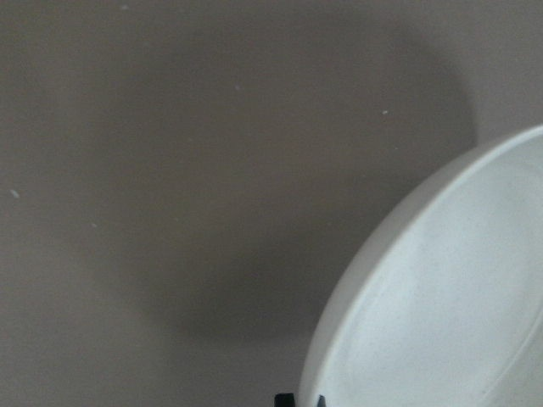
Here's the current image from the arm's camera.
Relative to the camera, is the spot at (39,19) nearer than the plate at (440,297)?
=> Yes
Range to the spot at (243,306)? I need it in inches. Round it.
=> About 9in
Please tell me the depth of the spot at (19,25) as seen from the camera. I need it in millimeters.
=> About 134mm
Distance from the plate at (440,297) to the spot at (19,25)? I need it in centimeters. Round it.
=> About 20cm
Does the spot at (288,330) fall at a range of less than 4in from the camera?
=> No
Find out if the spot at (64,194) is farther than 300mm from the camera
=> No
